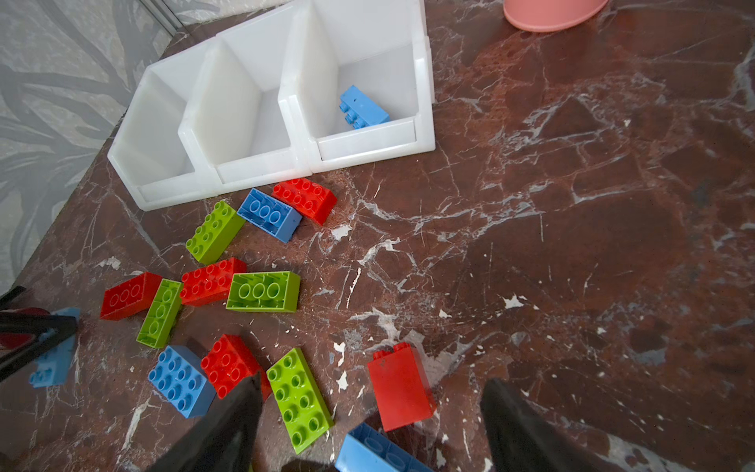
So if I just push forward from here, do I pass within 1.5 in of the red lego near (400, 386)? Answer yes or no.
No.
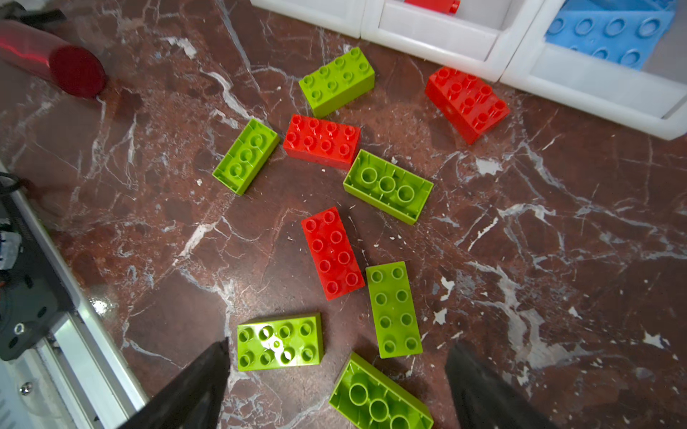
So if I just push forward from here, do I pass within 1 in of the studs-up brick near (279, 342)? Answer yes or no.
No.
